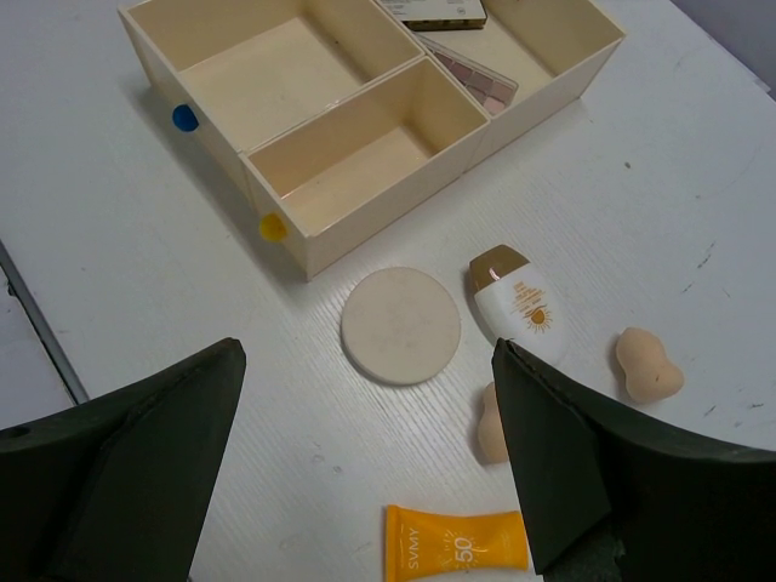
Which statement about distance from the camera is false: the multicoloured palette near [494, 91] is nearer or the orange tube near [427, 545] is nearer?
the multicoloured palette is nearer
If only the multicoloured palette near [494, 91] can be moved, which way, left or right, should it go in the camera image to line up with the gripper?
left
